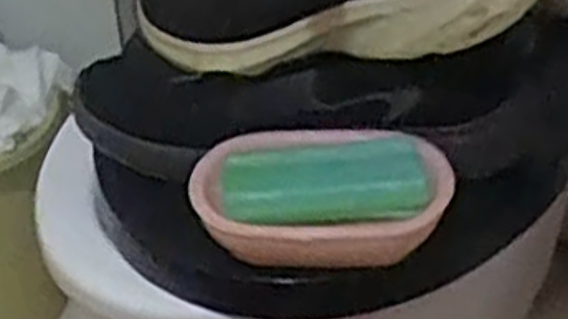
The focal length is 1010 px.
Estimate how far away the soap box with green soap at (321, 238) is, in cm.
59.7
